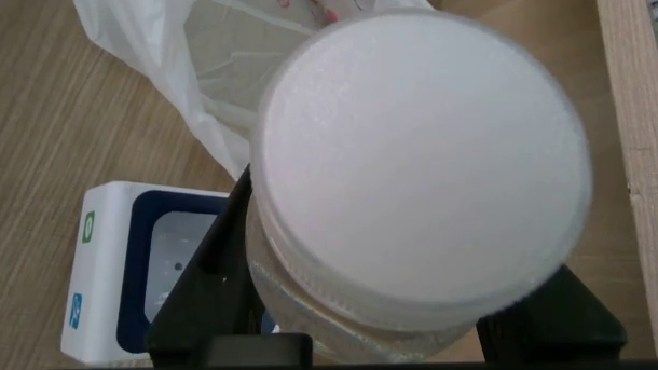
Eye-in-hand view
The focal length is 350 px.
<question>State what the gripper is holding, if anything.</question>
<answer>The gripper appears to be holding a translucent container with a round white lid.</answer>
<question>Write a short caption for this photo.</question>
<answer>A close-up view from above of a white-capped container in a black gripper over a wooden surface.</answer>
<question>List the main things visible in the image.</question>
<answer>A container with a white lid, black gripper jaws, a white and dark blue box-like object, a white plastic bag and a wooden surface are visible.</answer>
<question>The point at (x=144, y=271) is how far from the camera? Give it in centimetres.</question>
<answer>19.0 cm</answer>
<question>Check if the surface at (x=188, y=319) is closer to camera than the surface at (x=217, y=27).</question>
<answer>yes</answer>
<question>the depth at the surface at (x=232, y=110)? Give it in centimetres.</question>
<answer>30.5 cm</answer>
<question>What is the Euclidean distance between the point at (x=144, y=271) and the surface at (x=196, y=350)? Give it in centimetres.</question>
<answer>14.4 cm</answer>
